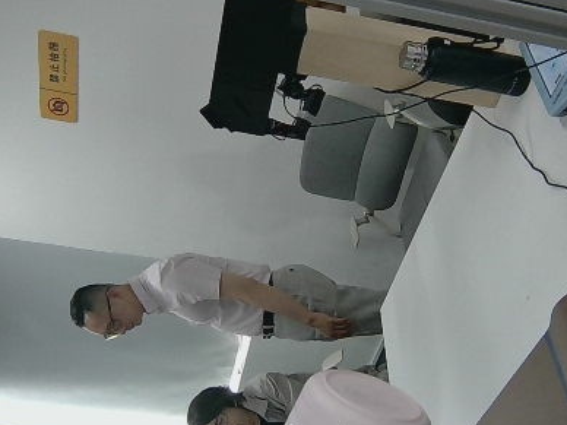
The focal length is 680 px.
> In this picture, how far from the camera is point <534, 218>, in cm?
around 109.4 centimeters
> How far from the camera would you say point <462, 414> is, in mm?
around 1243 millimeters
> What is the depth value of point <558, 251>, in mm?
around 1005 millimeters
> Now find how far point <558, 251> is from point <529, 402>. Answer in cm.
around 27.2 centimeters
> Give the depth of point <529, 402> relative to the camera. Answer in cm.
around 82.7 centimeters
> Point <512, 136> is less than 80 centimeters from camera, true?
no
